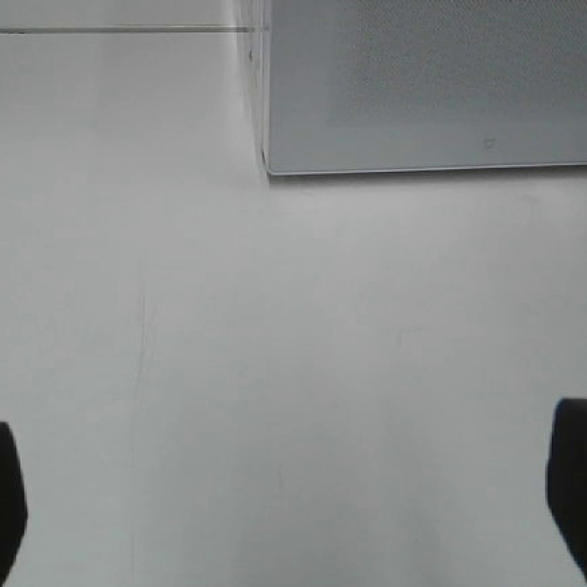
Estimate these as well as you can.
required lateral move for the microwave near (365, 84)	Right
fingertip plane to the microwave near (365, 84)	39 cm
